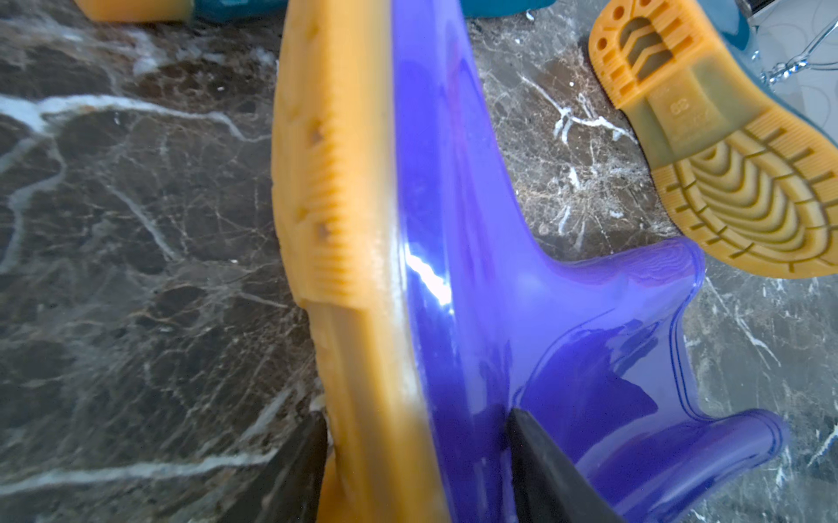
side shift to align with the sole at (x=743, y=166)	23 centimeters to the right
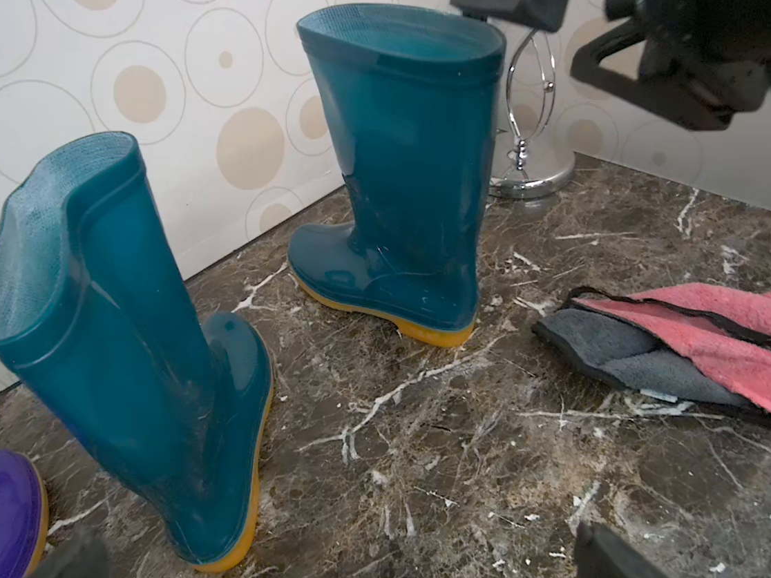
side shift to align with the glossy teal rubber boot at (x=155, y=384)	10 centimeters to the left
